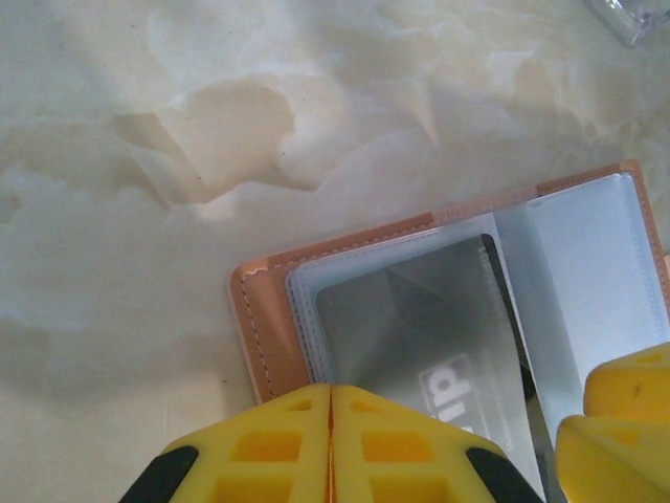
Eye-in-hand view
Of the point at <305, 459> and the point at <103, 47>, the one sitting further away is the point at <103, 47>.
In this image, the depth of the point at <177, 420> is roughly three inches.
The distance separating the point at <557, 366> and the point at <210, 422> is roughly four inches.
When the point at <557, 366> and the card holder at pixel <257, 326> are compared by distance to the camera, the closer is the card holder at pixel <257, 326>.
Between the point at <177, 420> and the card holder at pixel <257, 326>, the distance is one inch.
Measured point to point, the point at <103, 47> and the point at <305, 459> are three inches apart.
